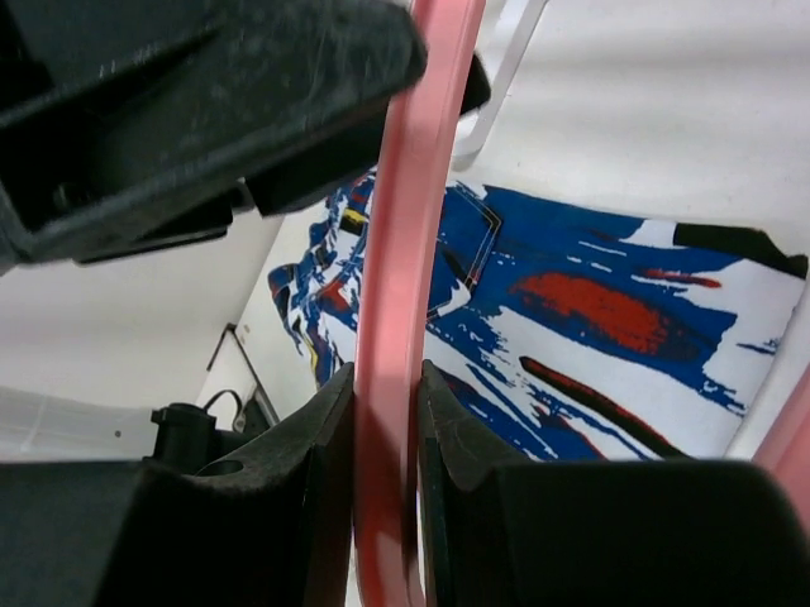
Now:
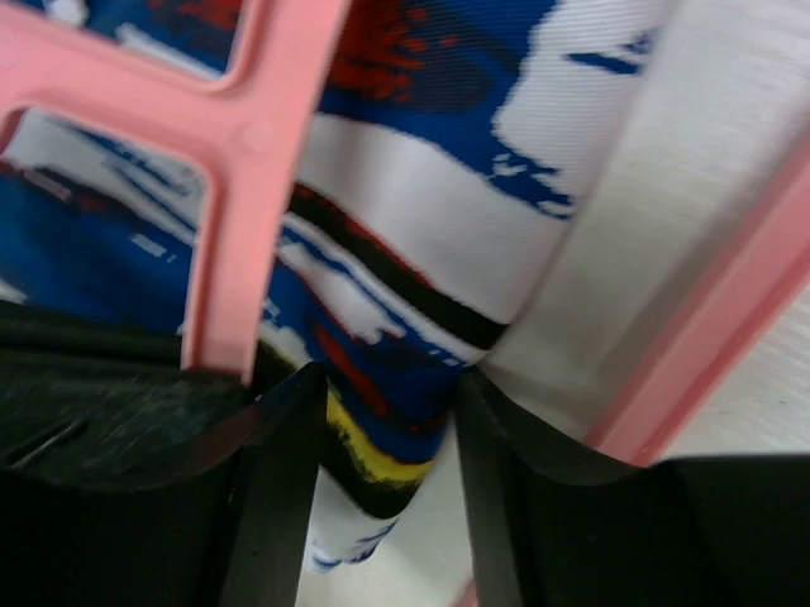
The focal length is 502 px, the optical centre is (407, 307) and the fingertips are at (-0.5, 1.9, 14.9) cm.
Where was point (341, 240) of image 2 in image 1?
[610, 417]
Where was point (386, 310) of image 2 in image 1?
[638, 455]
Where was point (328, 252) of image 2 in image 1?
[601, 423]
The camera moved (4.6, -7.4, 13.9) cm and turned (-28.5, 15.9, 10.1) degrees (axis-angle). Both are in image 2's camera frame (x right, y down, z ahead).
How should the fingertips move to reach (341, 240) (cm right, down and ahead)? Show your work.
Match in image 1: (610, 417)
Lens distortion: small
With the camera's turn undone = (610, 417) rotated by (28.5, -15.9, -10.1) degrees = (456, 138)
Parallax in x = 456 − 341 = 115 px
Pixels from centre = 456 − 407 = 49 px
Depth = (focal length × move right − pixels from centre × move ahead) ÷ parallax = (502 × 4.6 − 49 × 13.9) ÷ 115 = (2309.2 − 681.1) ÷ 115 = 1628.1 ÷ 115 = 14.2 cm
Right of the camera = (x − centre x) × depth ÷ focal length = (341 − 407) × 14.2 ÷ 502 = -1.9 cm
Down from the camera = (y − centre y) × depth ÷ focal length = (240 − 307) × 14.2 ÷ 502 = -1.9 cm
Offset = (right, down, depth) − fingertips = (-1.9, -1.9, 14.2) − (-0.5, 1.9, 14.9) = (-1.4, -3.8, -0.7) cm
Between the fingers? no
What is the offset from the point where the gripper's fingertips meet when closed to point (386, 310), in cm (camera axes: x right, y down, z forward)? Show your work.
Match in image 1: (638, 455)
Lens distortion: small
With the camera's turn undone = (638, 455) rotated by (28.5, -15.9, -10.1) degrees = (481, 170)
Parallax in y = 170 − 310 = -140 px
Pixels from centre = 170 − 307 = -137 px
Depth = (focal length × move down − pixels from centre × move ahead) ÷ parallax = (502 × (-7.4) − (-137) × 13.9) ÷ (-140) = (-3714.8 − (-1904.3)) ÷ (-140) = -1810.5 ÷ (-140) = 12.9 cm
Right of the camera = (x − centre x) × depth ÷ focal length = (386 − 407) × 12.9 ÷ 502 = -0.5 cm
Down from the camera = (y − centre y) × depth ÷ focal length = (310 − 307) × 12.9 ÷ 502 = 0.1 cm
Offset = (right, down, depth) − fingertips = (-0.5, 0.1, 12.9) − (-0.5, 1.9, 14.9) = (0.0, -1.8, -2.0) cm
Between the fingers? no
